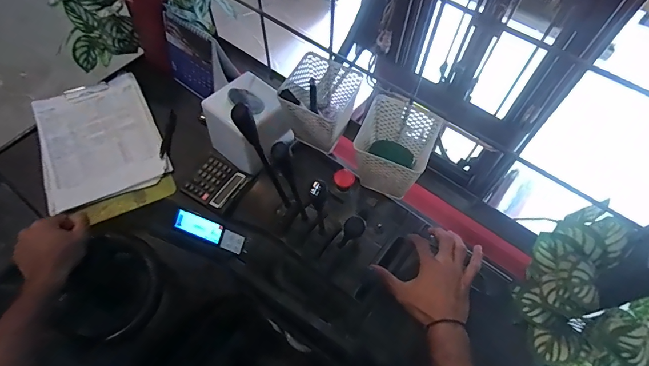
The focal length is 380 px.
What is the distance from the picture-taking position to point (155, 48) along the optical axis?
3.126 ft

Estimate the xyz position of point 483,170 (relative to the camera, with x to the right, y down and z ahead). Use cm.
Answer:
(82.5, -6.4, 195.4)

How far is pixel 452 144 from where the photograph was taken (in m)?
2.076

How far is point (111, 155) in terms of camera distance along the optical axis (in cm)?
79.9

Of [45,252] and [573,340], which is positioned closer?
[573,340]

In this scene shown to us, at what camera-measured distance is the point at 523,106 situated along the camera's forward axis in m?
1.527

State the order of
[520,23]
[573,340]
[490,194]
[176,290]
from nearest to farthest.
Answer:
1. [573,340]
2. [176,290]
3. [520,23]
4. [490,194]

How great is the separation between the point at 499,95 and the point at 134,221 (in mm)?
1472

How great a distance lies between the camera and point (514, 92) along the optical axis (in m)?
1.529

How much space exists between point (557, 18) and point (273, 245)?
1232 mm

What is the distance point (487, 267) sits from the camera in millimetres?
606

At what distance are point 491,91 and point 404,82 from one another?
1.304 ft

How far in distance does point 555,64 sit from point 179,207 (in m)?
1.350

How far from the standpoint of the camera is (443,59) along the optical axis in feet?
5.596

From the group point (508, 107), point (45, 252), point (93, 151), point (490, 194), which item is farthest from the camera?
point (490, 194)

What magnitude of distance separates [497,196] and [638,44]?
1.211 meters

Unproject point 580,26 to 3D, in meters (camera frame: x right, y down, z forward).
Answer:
(0.827, -0.505, 1.219)

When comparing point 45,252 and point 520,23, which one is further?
point 520,23

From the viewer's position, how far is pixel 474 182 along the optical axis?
200.2 centimetres

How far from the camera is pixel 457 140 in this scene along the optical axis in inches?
80.53

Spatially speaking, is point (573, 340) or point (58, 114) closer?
point (573, 340)

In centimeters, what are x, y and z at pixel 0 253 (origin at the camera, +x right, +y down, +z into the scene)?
(-59.6, 13.0, 69.4)

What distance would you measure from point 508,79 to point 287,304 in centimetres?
140.1
